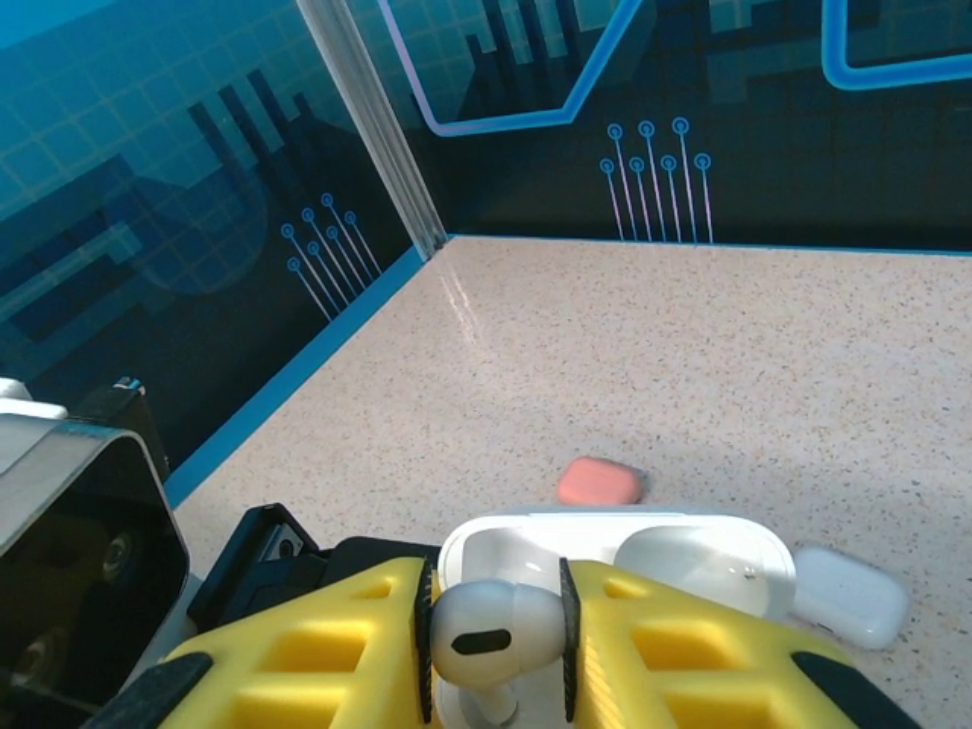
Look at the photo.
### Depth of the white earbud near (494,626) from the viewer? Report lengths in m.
About 0.082 meters.

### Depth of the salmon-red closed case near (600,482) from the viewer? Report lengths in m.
About 0.437 meters.

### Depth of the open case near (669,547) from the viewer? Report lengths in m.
About 0.099 meters.

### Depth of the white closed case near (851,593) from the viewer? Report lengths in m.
About 0.325 meters.

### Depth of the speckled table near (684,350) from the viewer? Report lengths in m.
About 0.538 meters.

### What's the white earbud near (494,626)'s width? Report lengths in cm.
About 1.7 centimeters.

